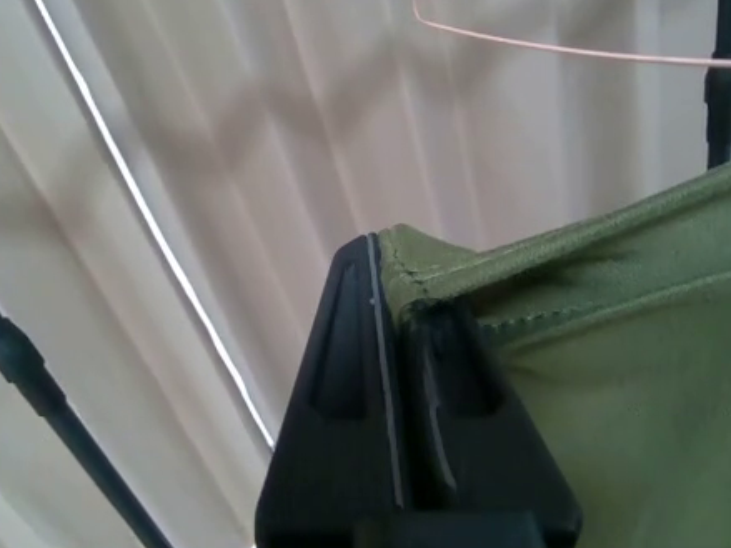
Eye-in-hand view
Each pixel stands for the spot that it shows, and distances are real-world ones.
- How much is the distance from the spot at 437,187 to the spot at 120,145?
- 42.8 cm
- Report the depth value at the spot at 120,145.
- 63.8 cm
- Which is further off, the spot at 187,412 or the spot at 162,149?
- The spot at 187,412
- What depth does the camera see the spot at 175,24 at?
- 62.2 cm
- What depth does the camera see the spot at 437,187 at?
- 80.2 cm
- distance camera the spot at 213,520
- 100.5 cm
